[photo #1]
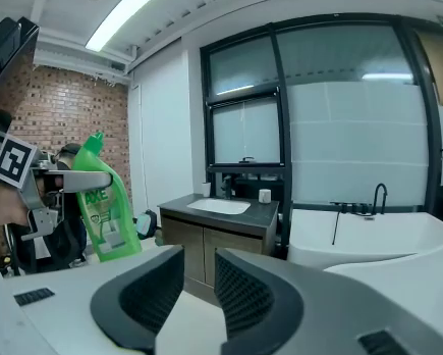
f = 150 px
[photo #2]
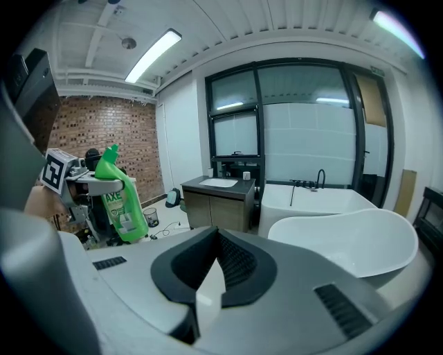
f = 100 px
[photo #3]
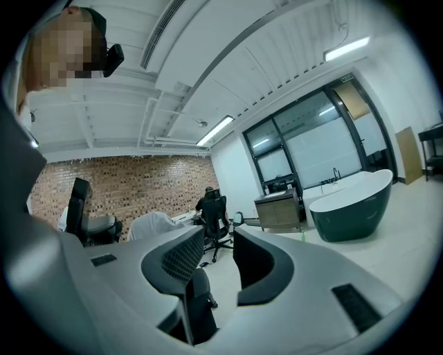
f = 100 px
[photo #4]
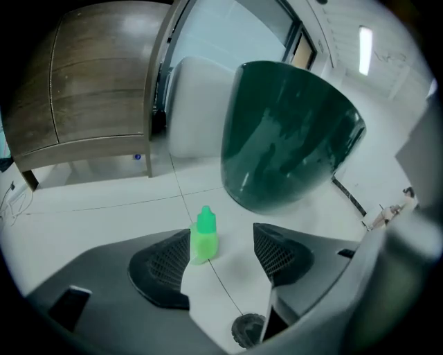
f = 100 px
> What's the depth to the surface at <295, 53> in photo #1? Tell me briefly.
It's roughly 133 centimetres from the lens.
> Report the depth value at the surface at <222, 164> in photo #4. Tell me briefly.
Roughly 44 centimetres.
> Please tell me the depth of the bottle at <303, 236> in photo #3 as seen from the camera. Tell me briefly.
Around 111 centimetres.
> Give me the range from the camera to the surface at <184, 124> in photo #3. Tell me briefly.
230 centimetres or so.
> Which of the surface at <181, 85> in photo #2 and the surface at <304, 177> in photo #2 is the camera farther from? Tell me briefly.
The surface at <181, 85> in photo #2 is the farther one.
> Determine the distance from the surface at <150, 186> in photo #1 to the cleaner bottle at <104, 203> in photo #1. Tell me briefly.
Around 203 centimetres, point to point.
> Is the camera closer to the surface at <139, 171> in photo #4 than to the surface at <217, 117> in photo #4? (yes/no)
yes
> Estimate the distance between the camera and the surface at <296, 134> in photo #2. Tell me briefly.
129 centimetres, roughly.
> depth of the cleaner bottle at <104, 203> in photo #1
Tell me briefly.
Somewhere near 21 centimetres.
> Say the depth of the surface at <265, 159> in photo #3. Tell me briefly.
About 270 centimetres.
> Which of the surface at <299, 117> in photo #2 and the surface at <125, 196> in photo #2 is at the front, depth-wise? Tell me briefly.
The surface at <125, 196> in photo #2.
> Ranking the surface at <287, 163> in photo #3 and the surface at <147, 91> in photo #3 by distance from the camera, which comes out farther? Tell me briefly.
The surface at <287, 163> in photo #3, I'd say.
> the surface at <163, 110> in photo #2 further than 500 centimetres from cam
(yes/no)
no
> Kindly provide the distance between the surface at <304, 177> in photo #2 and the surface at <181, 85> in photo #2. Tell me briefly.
I'd say 273 centimetres.
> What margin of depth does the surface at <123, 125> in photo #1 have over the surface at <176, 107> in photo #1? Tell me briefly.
The gap is 47 centimetres.
